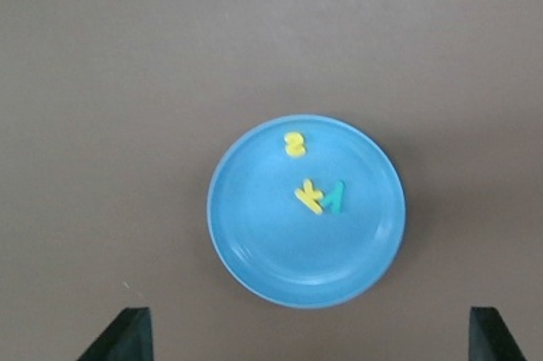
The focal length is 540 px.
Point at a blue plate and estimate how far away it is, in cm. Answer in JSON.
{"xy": [306, 213], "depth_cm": 55.6}
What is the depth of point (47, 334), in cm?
57.1
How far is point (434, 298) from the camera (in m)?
0.574
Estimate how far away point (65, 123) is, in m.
0.550
